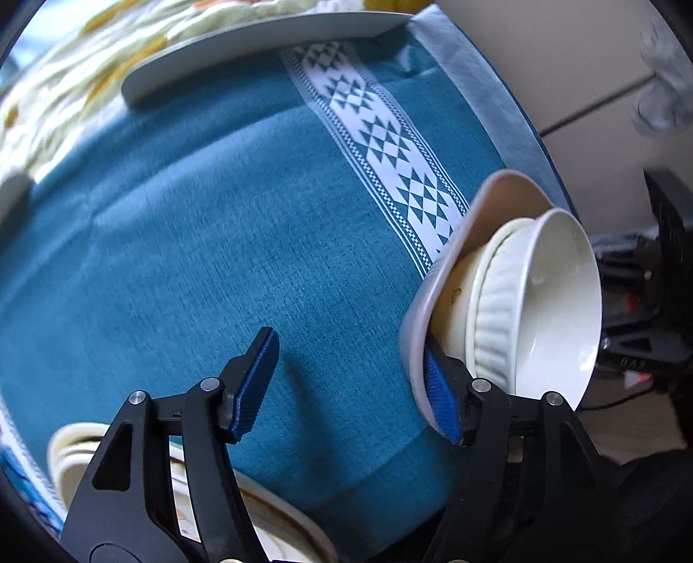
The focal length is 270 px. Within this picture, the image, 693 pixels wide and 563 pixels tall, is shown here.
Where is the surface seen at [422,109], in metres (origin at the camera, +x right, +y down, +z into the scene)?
(0.064, -0.130, 0.190)

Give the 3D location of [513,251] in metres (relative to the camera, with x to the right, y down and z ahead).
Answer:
(0.064, -0.005, 0.088)

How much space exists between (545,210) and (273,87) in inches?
7.90

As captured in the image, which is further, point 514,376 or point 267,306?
point 267,306

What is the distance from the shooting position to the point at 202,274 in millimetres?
128

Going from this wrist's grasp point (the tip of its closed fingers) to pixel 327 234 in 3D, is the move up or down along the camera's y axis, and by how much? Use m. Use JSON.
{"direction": "up", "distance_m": 0.052}

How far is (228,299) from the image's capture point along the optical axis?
131mm

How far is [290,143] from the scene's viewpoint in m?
0.154

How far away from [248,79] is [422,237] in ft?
0.554

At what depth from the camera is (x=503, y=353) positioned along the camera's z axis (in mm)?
77

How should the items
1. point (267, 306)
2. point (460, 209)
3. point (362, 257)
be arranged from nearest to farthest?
point (267, 306) → point (362, 257) → point (460, 209)

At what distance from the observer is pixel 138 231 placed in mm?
119

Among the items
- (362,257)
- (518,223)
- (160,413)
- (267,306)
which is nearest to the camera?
(160,413)

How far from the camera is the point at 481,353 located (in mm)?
88

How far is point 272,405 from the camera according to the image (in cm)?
12.7

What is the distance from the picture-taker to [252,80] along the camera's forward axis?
0.493ft

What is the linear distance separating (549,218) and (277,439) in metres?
0.178

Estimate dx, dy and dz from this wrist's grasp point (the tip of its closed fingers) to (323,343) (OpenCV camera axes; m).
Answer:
(-0.012, 0.008, 0.011)

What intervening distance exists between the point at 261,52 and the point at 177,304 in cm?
19.0

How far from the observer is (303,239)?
148mm

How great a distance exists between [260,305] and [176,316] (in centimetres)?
4.8

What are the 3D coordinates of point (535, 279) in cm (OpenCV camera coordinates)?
(11.6, 0.9, 13.4)

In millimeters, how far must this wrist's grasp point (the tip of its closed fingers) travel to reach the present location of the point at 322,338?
18

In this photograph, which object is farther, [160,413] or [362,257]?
[362,257]

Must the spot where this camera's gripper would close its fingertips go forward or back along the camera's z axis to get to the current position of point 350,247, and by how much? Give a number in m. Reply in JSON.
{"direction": "forward", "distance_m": 0.025}

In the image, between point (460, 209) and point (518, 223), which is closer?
point (518, 223)

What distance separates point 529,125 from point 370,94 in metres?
0.132
